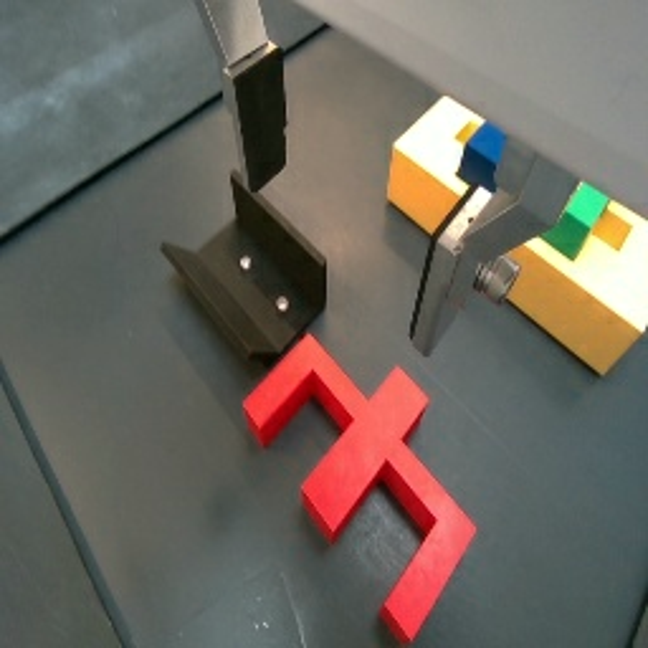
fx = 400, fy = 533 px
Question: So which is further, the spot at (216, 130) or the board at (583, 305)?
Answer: the spot at (216, 130)

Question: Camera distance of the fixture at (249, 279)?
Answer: ~14.4 inches

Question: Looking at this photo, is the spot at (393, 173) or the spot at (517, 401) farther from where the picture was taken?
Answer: the spot at (393, 173)

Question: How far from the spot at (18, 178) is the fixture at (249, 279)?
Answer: ~9.8 inches

